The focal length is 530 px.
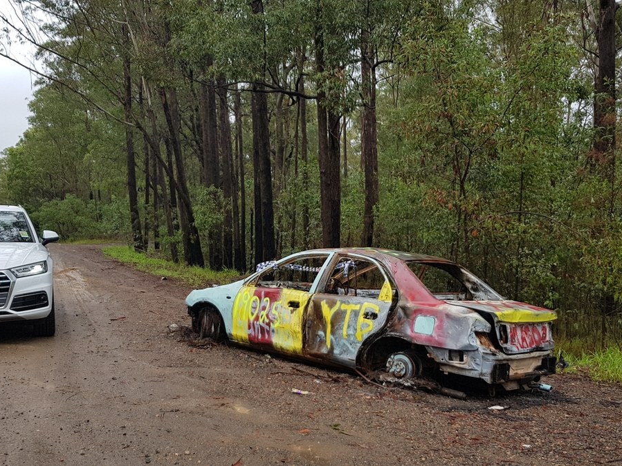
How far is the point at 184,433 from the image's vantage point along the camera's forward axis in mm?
3901

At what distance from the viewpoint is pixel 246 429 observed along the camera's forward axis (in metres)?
4.05

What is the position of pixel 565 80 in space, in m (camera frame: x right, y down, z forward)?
(3.81, -2.29, 8.13)

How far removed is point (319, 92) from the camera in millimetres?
11427

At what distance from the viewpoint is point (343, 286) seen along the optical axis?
20.2 feet

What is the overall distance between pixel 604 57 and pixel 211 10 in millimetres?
8742

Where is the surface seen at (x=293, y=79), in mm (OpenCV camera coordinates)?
(-707, -5944, 20581)

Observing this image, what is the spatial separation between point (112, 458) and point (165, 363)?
8.50 feet

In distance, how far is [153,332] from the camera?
7845mm

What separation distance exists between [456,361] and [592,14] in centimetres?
1763

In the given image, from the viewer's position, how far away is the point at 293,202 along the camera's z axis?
19332 mm

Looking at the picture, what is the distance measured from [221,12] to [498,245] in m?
8.62

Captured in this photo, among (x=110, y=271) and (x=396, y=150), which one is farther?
(x=396, y=150)

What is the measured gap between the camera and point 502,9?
18.5 meters

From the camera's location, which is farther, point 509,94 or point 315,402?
point 509,94

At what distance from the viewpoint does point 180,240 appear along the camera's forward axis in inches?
875

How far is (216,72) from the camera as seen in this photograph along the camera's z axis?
12383mm

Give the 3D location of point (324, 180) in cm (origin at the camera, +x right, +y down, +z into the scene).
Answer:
(30, -123, 1240)

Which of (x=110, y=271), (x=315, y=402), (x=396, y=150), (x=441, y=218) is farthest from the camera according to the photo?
(x=396, y=150)

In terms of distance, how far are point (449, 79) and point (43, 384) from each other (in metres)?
6.43

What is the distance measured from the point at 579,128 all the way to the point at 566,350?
3636mm

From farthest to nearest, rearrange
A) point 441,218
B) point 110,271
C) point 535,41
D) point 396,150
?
point 396,150, point 110,271, point 441,218, point 535,41
